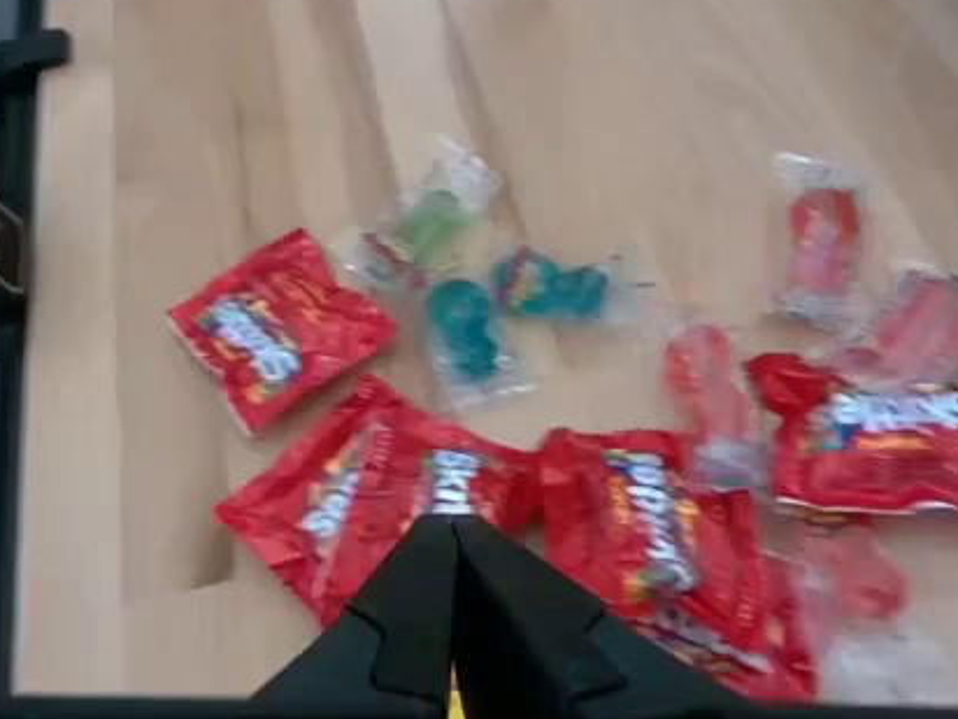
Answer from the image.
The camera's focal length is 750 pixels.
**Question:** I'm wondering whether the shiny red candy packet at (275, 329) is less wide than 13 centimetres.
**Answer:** Yep

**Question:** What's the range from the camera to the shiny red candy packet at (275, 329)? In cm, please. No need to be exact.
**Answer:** 31

